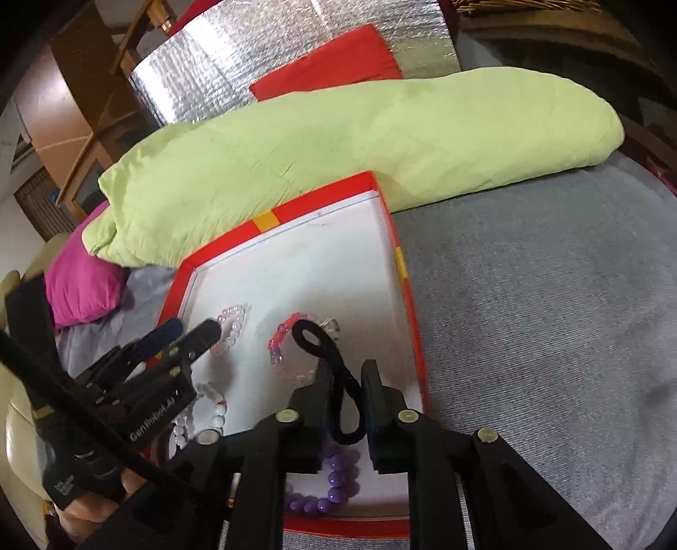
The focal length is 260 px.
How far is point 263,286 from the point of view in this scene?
232 mm

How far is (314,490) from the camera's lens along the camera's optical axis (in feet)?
0.381

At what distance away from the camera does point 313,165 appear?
0.751 ft

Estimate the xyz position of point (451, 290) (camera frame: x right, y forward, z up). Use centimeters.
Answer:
(7.4, 16.7, 0.6)

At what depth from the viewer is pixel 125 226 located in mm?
265

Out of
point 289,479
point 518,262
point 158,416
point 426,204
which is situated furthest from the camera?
point 426,204

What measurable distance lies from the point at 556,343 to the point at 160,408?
0.220 meters

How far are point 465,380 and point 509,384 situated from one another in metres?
0.026

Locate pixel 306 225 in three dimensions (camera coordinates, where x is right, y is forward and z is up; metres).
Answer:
(-0.037, 0.257, 0.075)

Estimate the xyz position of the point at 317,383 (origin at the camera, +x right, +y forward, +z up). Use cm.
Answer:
(-1.0, 10.0, -3.4)

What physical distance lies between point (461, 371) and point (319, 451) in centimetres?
9.8

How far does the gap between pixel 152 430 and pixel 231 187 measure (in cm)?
24.1

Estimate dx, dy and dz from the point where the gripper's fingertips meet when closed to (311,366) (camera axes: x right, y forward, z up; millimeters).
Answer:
(-21, 33, -7)

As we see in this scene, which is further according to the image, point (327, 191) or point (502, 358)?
point (327, 191)

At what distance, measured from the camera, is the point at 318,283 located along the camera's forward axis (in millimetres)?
204

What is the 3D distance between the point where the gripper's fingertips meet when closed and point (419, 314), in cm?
6.6

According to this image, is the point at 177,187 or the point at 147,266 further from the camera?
the point at 147,266

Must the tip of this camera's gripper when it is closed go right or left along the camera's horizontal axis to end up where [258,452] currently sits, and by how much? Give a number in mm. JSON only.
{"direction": "left", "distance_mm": 25}

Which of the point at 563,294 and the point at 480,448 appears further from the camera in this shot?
the point at 563,294

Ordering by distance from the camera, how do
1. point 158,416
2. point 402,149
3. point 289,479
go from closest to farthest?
point 158,416
point 289,479
point 402,149

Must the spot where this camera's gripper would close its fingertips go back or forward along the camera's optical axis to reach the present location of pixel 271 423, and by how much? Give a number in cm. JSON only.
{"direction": "back", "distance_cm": 5.5}

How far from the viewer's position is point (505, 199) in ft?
0.651

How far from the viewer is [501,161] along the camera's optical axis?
0.183 m

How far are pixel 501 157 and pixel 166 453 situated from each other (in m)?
0.415

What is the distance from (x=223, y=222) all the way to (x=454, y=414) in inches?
11.37

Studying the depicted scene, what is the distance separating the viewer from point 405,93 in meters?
0.195

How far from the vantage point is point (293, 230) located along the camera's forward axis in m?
0.262
